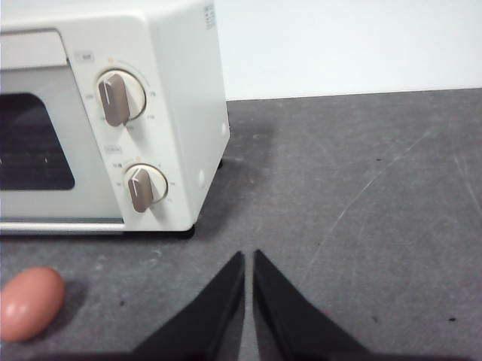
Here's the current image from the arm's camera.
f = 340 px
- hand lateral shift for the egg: left 6.1 inches
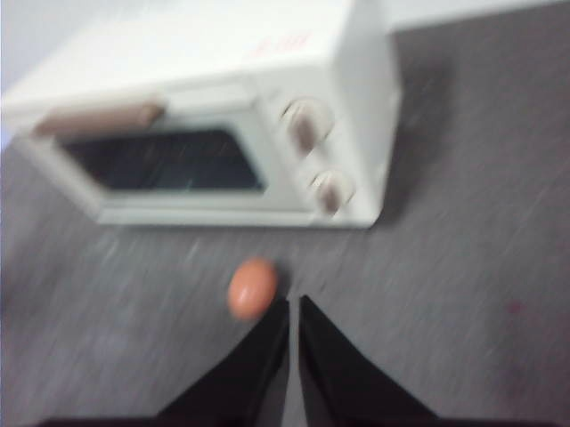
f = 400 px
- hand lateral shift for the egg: left 1.4 inches
